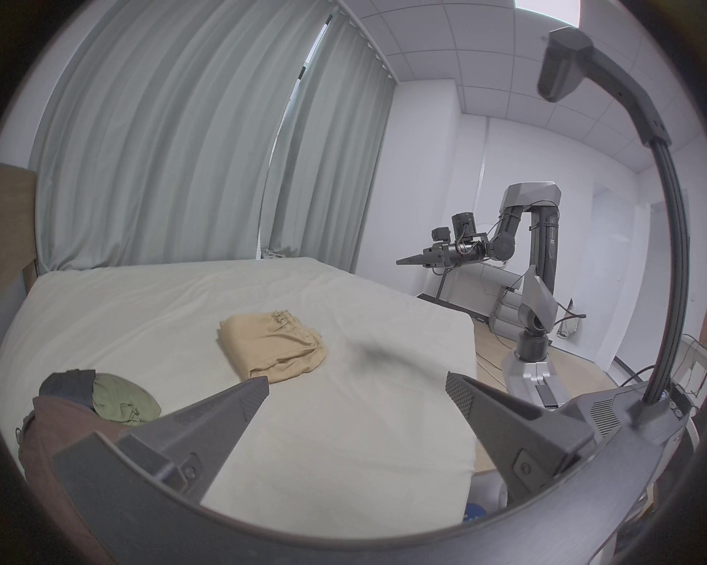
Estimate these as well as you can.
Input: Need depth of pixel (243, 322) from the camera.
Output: 44.4 centimetres from the camera.
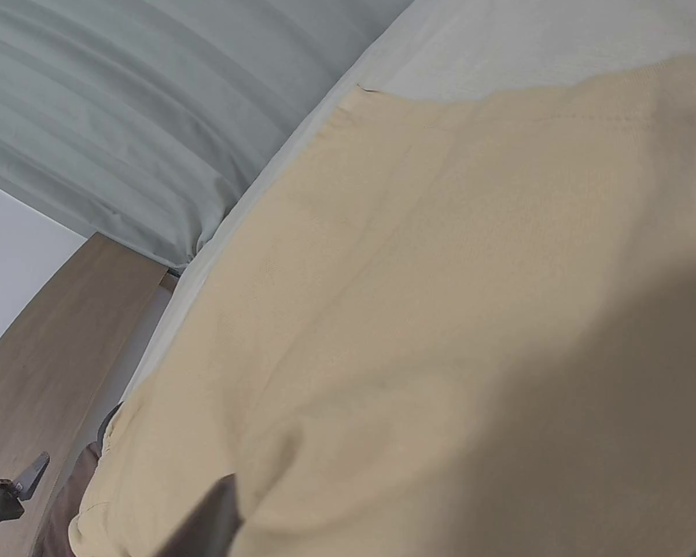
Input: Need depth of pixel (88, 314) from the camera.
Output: 81.4 centimetres from the camera.
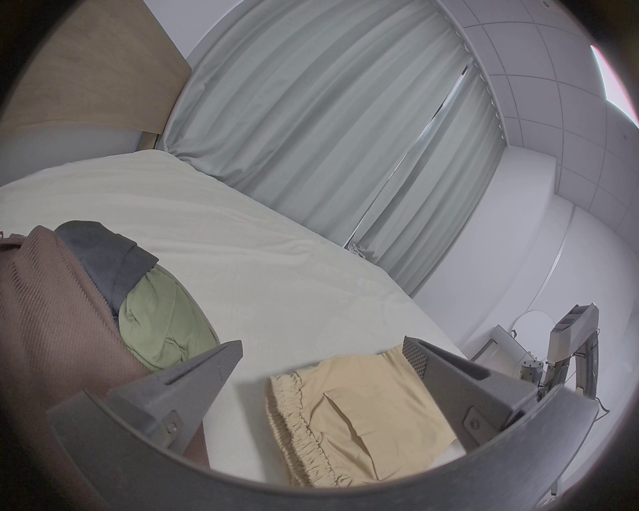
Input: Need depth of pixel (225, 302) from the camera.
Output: 24.3 centimetres from the camera.
